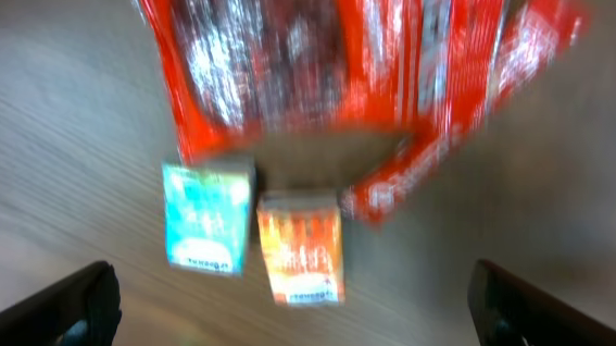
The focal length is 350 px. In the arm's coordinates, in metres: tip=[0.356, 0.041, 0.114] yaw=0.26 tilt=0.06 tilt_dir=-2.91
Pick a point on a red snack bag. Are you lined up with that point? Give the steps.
Red snack bag: at (548, 25)
Going straight down, the gripper lands at: (306, 118)
Offset right in the picture ≈ 0.117 m
Offset up in the picture ≈ 0.056 m
Picture right, in the arm's axes = (cos(yaw), sin(yaw)) = (cos(0.26), sin(0.26)) = (0.966, 0.257)
Picture up, in the arm's axes = (-sin(yaw), cos(yaw)) = (-0.257, 0.966)
Move = offset right * picture right + offset up * picture up = 0.117 * (0.966, 0.257) + 0.056 * (-0.257, 0.966) = (0.099, 0.084) m
Goal = tip + move = (0.356, 0.041) + (0.099, 0.084) = (0.455, 0.125) m
Distance to move = sqrt(0.099^2 + 0.084^2) = 0.130 m
Lined up (within 0.02 m)? 0.130 >= 0.02, so no
